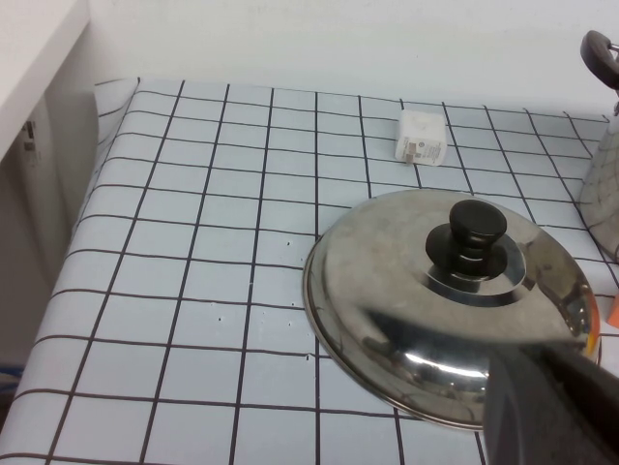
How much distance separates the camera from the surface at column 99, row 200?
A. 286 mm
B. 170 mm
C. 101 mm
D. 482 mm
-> D
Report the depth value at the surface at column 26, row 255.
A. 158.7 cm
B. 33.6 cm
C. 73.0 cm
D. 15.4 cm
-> C
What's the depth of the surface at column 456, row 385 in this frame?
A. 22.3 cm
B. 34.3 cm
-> B
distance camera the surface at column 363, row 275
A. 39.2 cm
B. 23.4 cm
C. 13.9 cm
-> A
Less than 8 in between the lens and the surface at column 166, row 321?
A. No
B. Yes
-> A
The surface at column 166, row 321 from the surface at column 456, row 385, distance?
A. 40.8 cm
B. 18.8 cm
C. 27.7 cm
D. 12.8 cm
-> B
